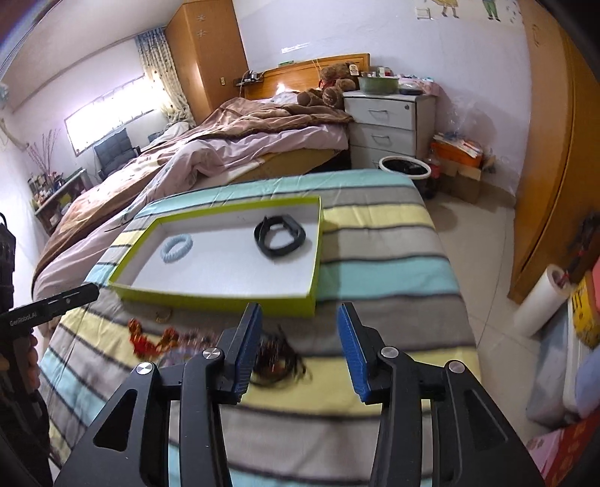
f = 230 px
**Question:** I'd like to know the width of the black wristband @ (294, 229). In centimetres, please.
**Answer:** Approx. 5.4 cm.

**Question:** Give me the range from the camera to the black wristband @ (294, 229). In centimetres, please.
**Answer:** Approx. 26.8 cm.

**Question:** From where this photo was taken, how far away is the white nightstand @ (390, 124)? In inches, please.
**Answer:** Approx. 36.5 in.

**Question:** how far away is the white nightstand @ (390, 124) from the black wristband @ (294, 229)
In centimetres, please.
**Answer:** Approx. 99.2 cm.

